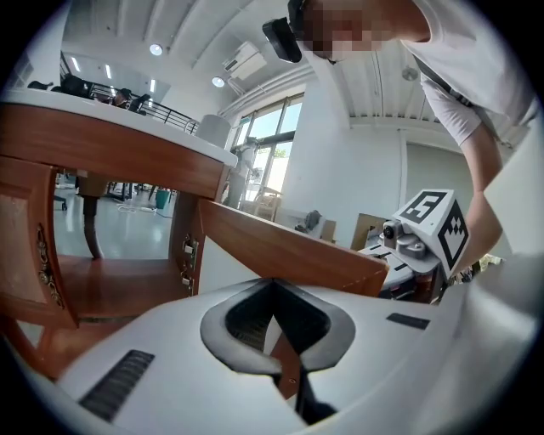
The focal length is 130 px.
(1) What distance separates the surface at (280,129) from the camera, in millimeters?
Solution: approximately 4003 millimeters
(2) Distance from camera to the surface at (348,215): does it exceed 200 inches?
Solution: no
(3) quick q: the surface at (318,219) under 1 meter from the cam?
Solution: no
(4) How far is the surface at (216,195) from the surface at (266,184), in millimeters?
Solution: approximately 3972 millimeters
